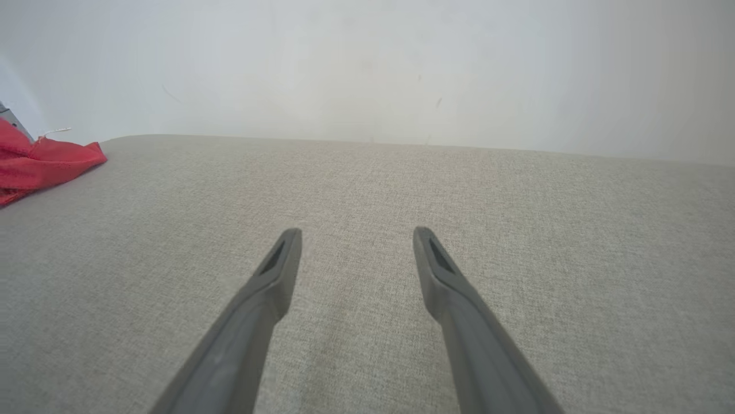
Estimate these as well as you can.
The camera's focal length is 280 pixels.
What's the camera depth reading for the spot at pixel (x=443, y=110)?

about 43.7cm

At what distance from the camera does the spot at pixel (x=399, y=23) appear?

about 38.7cm

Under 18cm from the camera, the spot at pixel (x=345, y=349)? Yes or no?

yes

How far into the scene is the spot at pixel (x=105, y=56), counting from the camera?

about 59.3cm

